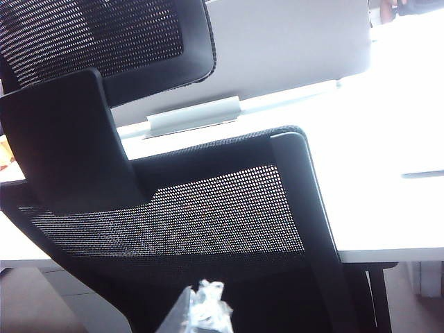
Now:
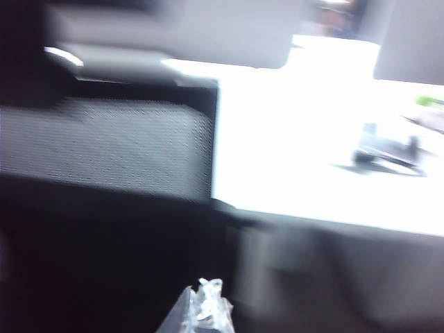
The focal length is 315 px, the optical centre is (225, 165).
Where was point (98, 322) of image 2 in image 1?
out of view
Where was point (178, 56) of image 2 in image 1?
[253, 96]
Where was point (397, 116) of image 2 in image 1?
out of view
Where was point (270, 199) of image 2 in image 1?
[400, 236]
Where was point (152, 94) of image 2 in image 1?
[234, 161]
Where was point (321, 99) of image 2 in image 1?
[426, 92]
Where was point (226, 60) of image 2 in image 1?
[302, 84]
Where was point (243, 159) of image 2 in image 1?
[351, 191]
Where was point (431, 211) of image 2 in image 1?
out of view
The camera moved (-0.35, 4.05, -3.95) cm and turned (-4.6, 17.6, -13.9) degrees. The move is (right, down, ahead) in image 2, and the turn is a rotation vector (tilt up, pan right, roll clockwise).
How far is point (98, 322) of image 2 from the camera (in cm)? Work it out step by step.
Same point in image 1: out of view, so can't triangulate
Depth by eye ≈ 66.7 cm
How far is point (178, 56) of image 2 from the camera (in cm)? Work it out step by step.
Same point in image 1: (253, 96)
Lens distortion: small
With the camera's turn undone = (253, 96) rotated by (4.6, -17.6, 13.9) degrees = (175, 65)
Disparity in y = 65 − 56 = 9 px, too small to triangulate
Depth by eye ≈ 107.9 cm
